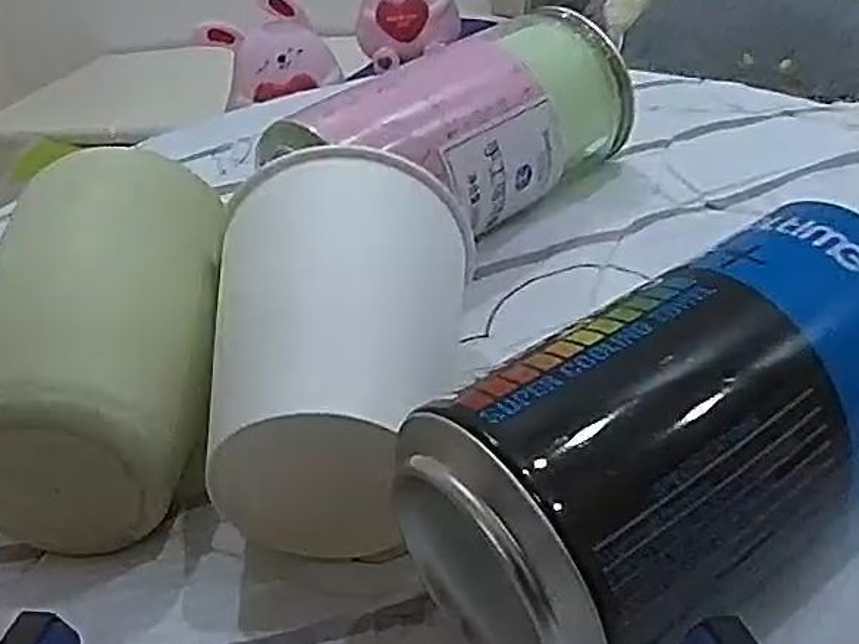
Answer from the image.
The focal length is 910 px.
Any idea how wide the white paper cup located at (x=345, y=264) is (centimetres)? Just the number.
5.7
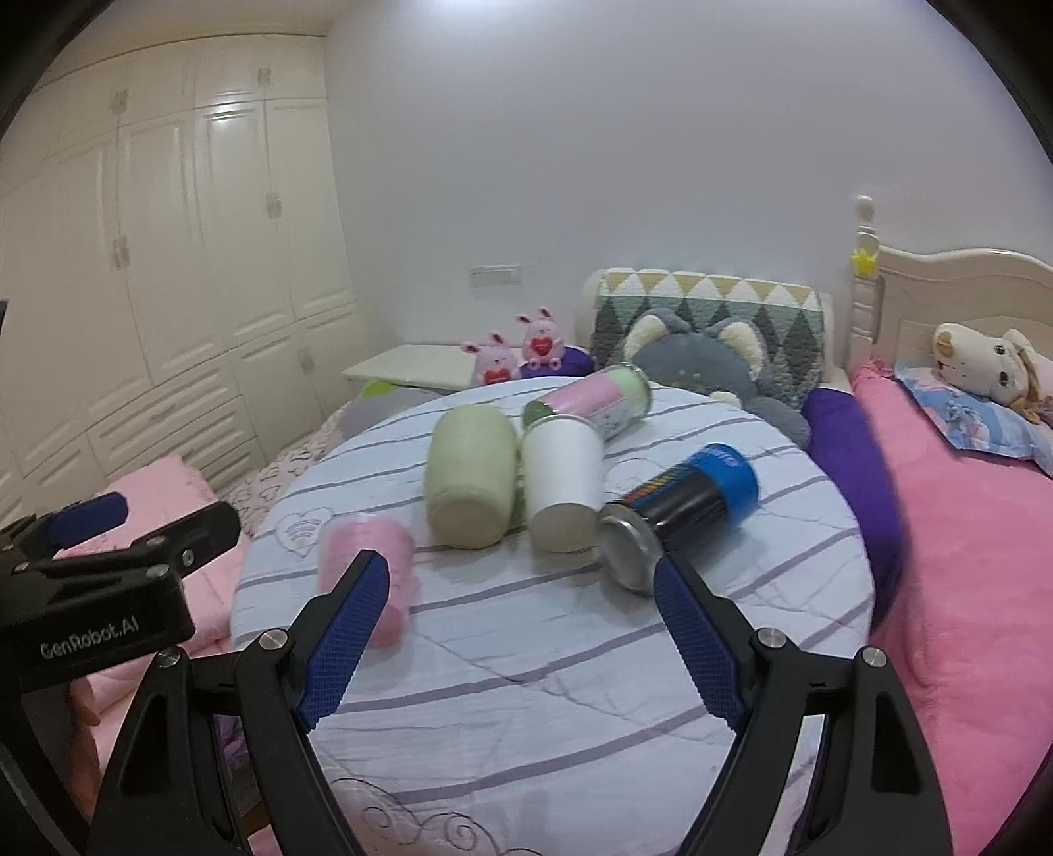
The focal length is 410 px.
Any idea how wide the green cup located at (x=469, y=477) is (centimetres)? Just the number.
6.9
